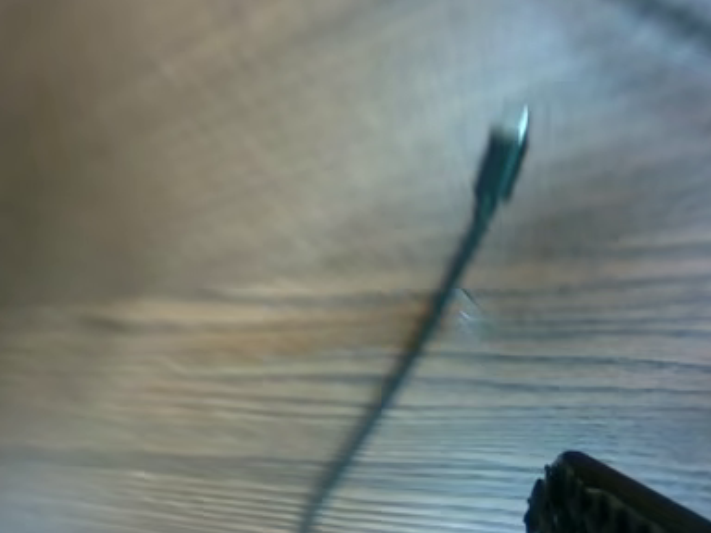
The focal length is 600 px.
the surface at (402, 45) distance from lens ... 202 millimeters
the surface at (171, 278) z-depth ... 246 millimeters
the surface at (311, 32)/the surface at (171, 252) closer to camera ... the surface at (311, 32)
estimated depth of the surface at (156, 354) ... 254 millimeters
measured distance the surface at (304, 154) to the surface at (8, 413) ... 215 millimeters
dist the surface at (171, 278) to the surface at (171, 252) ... 11 millimeters
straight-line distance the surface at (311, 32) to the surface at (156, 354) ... 147 millimeters
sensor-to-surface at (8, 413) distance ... 292 millimeters
